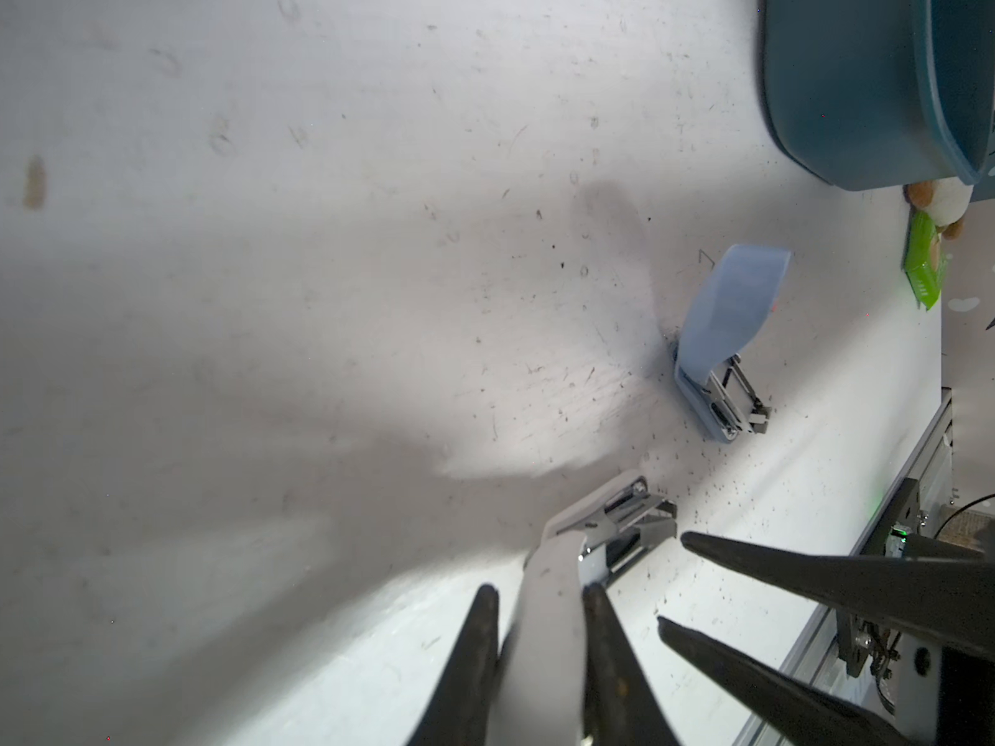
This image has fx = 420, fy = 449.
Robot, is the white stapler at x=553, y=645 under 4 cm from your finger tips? Yes
